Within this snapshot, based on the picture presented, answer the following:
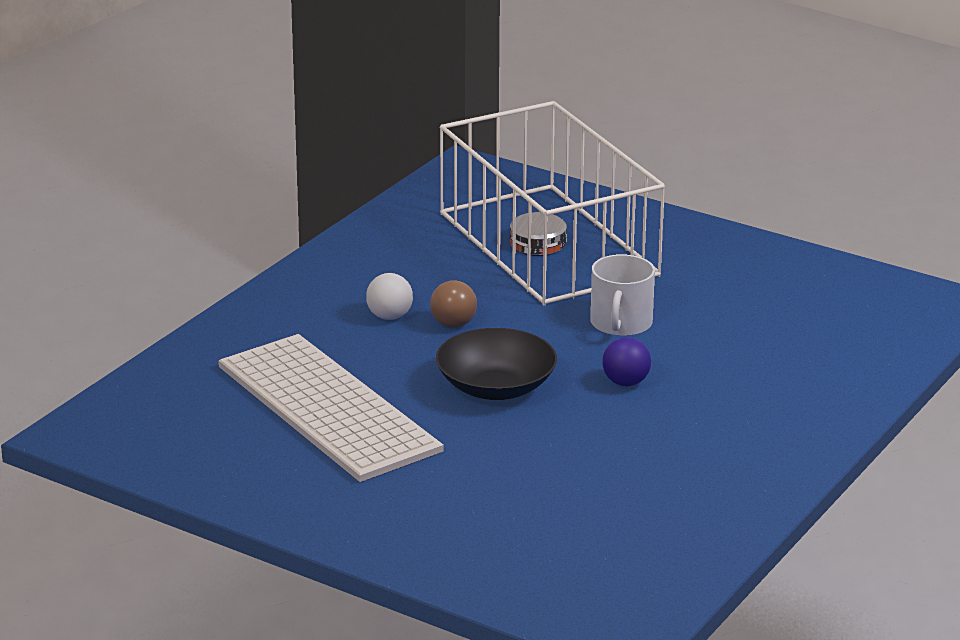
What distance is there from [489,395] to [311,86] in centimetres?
169.9

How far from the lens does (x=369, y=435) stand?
332.8 centimetres

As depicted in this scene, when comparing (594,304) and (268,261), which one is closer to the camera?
(594,304)

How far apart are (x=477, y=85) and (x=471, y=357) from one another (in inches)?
54.36

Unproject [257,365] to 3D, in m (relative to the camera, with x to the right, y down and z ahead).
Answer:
(-0.305, 0.062, 3.486)

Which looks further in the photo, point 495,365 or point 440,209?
point 440,209

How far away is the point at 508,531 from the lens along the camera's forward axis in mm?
3163

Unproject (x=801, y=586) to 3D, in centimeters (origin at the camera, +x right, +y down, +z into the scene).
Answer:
(54.9, 45.5, 434.6)

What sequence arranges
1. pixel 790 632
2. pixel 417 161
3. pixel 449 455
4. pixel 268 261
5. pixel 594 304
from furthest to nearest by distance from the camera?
1. pixel 268 261
2. pixel 417 161
3. pixel 790 632
4. pixel 594 304
5. pixel 449 455

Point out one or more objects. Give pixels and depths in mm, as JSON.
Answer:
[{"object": "keyboard", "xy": [331, 407], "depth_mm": 3389}]

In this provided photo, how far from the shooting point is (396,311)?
3.603 m

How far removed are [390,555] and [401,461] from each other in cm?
20.0

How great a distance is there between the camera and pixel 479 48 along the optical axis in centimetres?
477.0

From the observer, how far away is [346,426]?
334.9 centimetres

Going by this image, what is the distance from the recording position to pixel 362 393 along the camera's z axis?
11.226 feet

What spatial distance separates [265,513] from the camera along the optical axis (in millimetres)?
3196

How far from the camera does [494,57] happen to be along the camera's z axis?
4828mm

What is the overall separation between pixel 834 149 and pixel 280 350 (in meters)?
2.634
